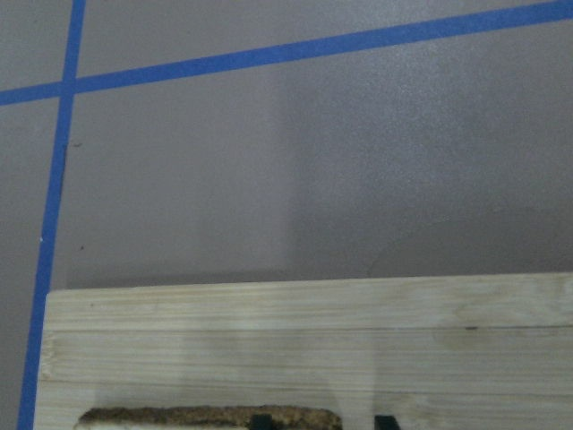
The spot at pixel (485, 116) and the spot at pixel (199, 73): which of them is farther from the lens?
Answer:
spot at pixel (199, 73)
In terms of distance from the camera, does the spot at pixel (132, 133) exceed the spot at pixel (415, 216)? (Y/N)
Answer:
Y
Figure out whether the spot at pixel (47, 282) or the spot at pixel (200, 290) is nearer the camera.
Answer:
spot at pixel (200, 290)
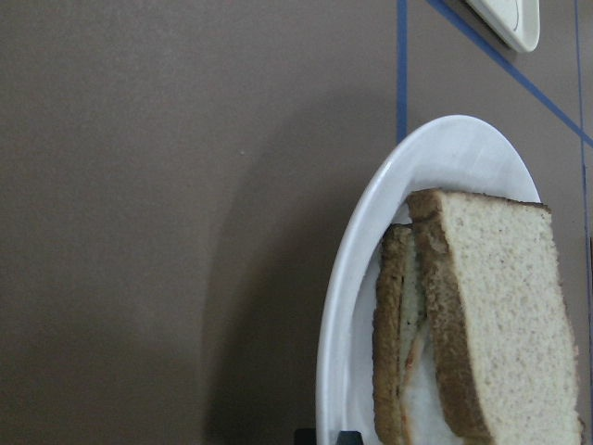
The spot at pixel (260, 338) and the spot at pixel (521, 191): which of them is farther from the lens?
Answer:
spot at pixel (521, 191)
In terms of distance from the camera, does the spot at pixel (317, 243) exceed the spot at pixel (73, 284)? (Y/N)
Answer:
Y
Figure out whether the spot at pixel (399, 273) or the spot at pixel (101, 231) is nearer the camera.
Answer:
spot at pixel (101, 231)
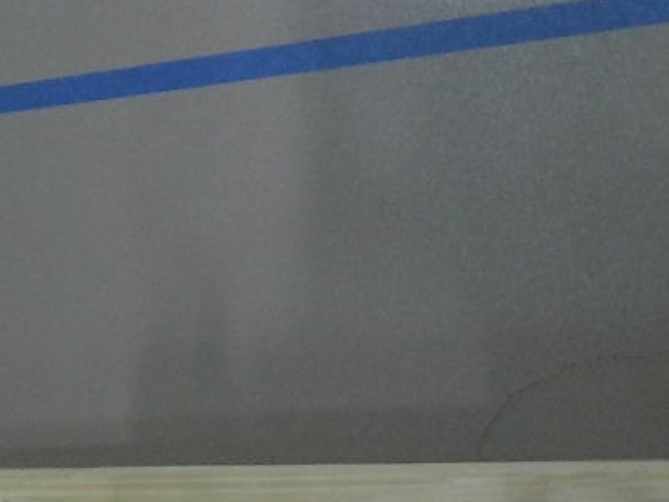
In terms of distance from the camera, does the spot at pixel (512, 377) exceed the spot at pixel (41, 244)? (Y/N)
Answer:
N
